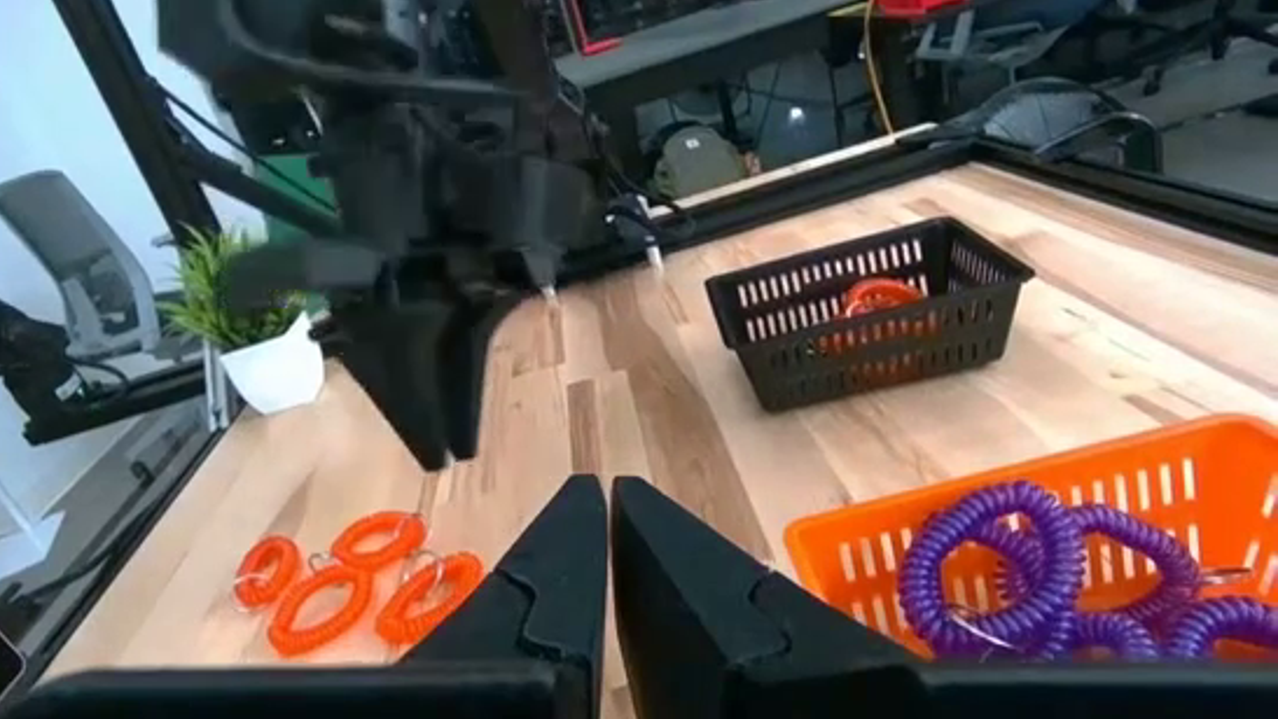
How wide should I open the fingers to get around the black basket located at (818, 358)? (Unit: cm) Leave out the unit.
14.9
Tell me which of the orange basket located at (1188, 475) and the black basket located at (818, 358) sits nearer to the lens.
orange basket
